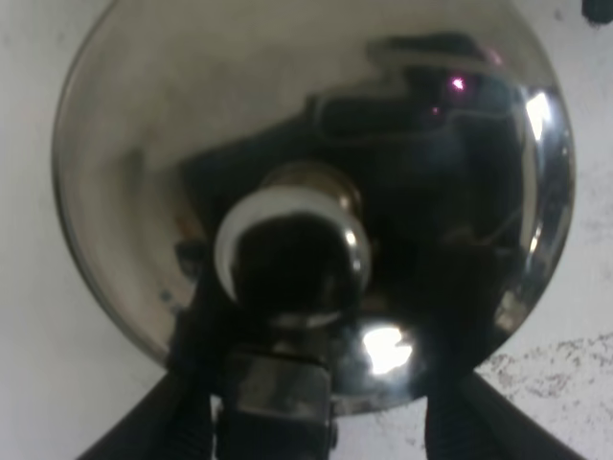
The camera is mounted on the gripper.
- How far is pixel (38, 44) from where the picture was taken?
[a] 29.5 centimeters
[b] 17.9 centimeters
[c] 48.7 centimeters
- [b] 17.9 centimeters
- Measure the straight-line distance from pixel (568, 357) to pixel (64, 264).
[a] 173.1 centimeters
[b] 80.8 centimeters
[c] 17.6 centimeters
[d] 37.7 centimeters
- [c] 17.6 centimeters
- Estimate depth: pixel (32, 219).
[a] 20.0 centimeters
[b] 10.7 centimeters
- [a] 20.0 centimeters
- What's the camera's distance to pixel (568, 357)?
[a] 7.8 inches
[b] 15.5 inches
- [a] 7.8 inches
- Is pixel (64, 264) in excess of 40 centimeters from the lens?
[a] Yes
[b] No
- [b] No
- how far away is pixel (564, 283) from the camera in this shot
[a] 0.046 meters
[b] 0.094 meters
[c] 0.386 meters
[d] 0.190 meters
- [d] 0.190 meters
